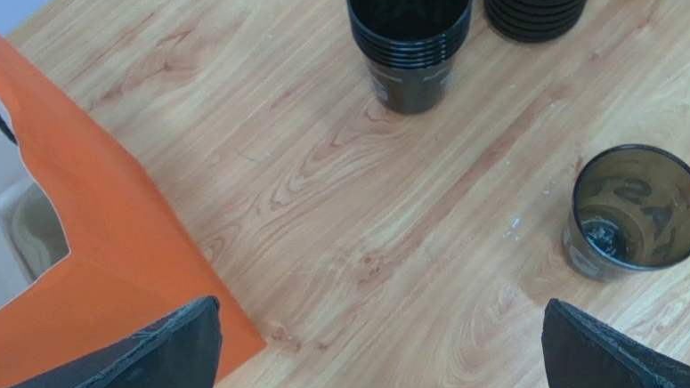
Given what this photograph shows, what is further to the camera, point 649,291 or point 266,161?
point 266,161

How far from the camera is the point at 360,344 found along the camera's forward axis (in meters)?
0.447

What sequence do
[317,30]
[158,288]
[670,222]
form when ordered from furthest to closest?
[317,30] > [670,222] > [158,288]

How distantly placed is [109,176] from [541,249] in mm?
322

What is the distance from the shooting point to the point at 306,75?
1.794ft

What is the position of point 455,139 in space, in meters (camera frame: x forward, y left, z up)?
(0.505, -0.097, 0.047)

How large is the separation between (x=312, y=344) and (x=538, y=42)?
329 millimetres

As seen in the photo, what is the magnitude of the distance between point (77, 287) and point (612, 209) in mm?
392

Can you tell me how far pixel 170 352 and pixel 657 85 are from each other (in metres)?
0.513

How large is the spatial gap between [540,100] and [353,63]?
0.568 feet

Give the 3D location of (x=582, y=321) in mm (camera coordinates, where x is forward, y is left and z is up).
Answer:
(118, -51, -27)

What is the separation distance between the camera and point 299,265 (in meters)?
0.478

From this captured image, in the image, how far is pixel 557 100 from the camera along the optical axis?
0.508 m

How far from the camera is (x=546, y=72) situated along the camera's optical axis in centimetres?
51.9

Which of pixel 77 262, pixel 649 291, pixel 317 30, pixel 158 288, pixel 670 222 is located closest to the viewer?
pixel 77 262

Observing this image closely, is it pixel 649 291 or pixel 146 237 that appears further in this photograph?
pixel 649 291

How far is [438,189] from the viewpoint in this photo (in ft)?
1.603

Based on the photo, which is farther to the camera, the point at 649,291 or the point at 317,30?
the point at 317,30

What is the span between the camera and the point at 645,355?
0.100 metres

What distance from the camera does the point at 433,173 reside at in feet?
1.623

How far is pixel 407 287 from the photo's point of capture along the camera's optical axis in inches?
18.10

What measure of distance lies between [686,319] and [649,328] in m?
0.031

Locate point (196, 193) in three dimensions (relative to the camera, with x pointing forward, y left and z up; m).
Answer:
(0.514, 0.128, -0.001)
